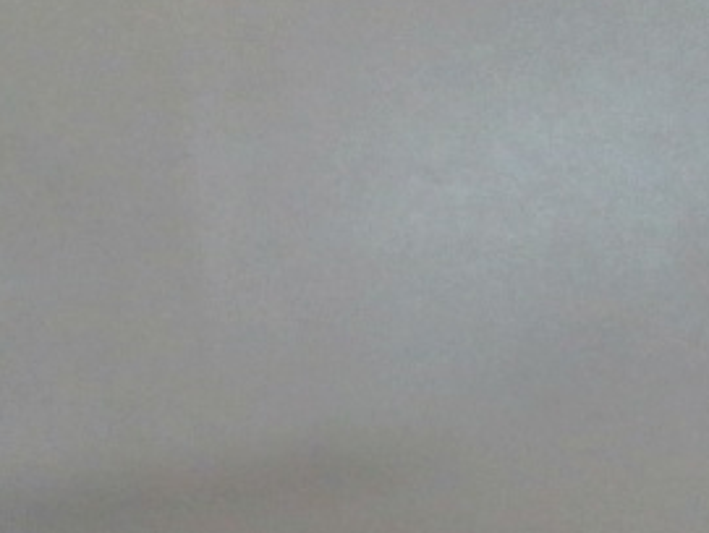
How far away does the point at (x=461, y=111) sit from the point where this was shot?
64.7 centimeters

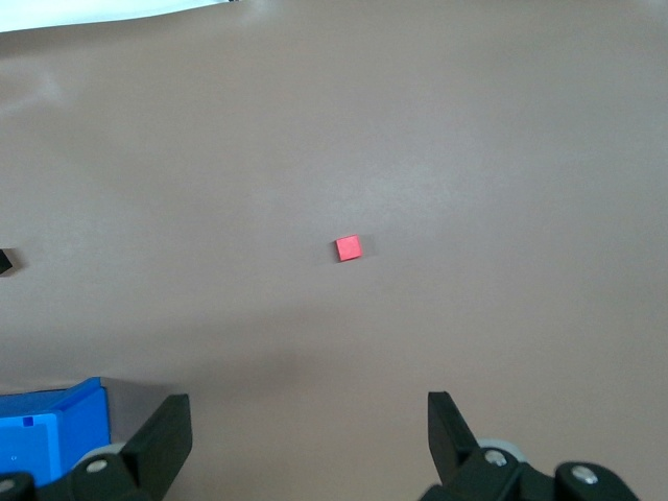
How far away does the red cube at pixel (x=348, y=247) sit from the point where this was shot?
65.8 centimeters

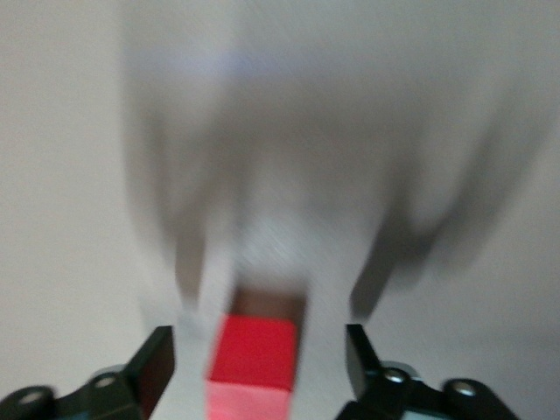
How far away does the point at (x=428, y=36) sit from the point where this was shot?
10.6 centimeters

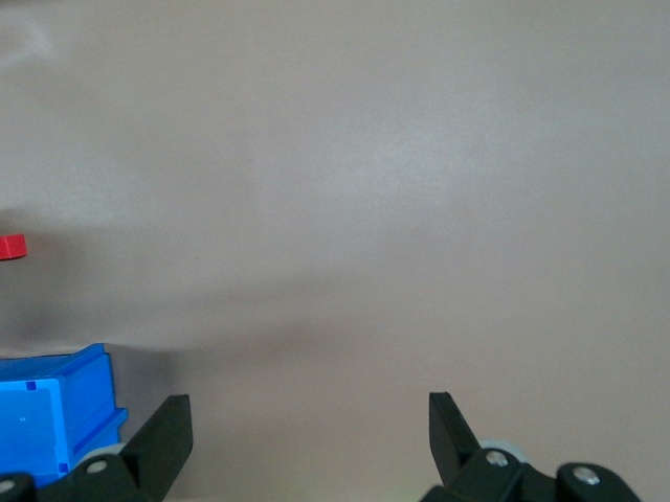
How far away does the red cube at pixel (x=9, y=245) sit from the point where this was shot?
63.4 centimeters

